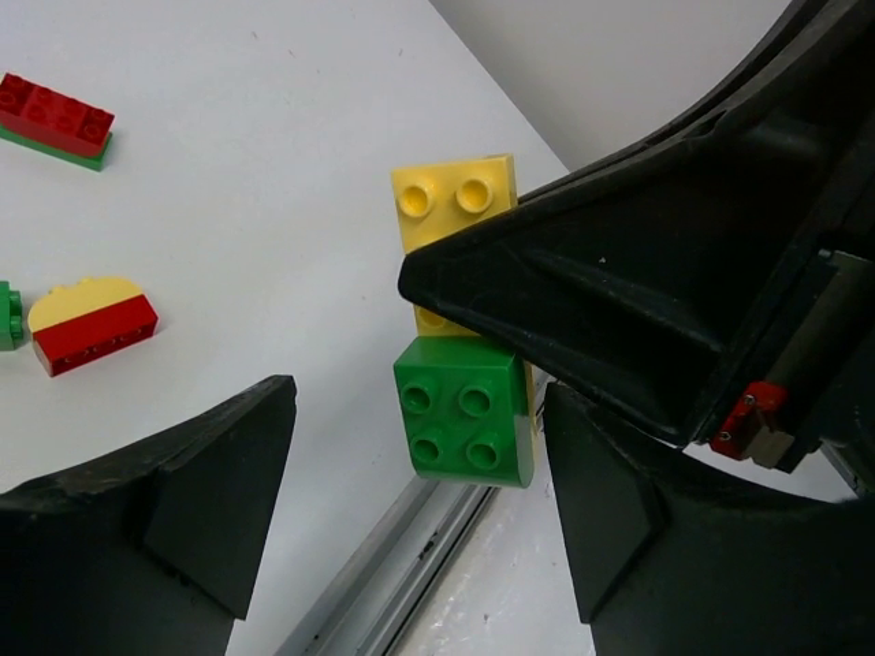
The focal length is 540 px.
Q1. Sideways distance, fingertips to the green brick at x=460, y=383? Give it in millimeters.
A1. right: 12 millimeters

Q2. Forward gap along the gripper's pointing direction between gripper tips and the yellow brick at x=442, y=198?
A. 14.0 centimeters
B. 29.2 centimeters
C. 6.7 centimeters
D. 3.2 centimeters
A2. D

